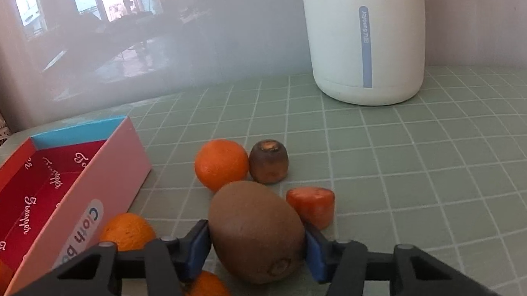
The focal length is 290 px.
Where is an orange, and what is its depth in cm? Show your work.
Location: (221, 162)
Endpoints: (195, 173), (246, 151)
Apparent size = √((246 − 195)² + (173 − 151)²) = 56 px
Physical size ≈ 3.8 cm
Distance from the camera = focal length × physical size ÷ apparent size = 290 × 3.8 ÷ 56 = 19.7 cm
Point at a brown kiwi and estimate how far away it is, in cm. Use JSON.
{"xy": [257, 231], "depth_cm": 11.1}
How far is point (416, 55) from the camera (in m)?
0.233
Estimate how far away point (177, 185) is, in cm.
22.9
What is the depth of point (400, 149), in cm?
20.8
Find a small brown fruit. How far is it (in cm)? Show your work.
Location: (267, 155)
Endpoints: (249, 161), (288, 161)
Apparent size = 288 − 249 = 39 px
Physical size ≈ 2.8 cm
Distance from the camera = focal length × physical size ÷ apparent size = 290 × 2.8 ÷ 39 = 20.8 cm
